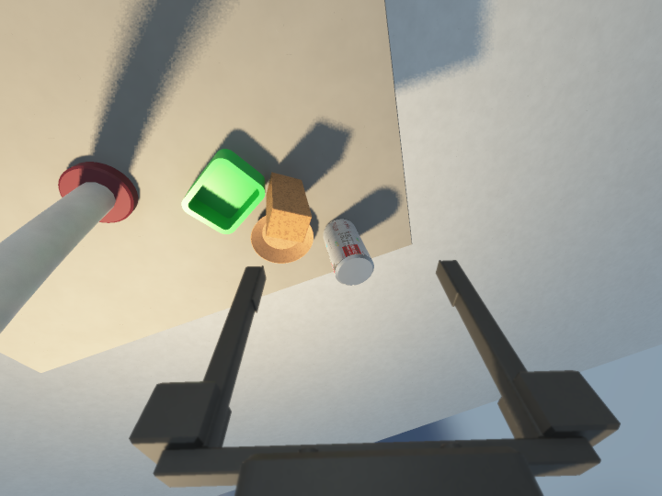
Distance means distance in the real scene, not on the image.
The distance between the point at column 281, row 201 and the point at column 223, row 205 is 14 cm.
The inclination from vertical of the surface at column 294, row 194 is 0 deg.
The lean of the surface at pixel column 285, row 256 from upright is 43 deg.
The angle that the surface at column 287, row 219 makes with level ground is 0 deg.
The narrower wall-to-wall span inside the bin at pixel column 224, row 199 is 7 cm.
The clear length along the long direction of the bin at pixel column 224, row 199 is 9 cm.
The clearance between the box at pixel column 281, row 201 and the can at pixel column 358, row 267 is 8 cm.
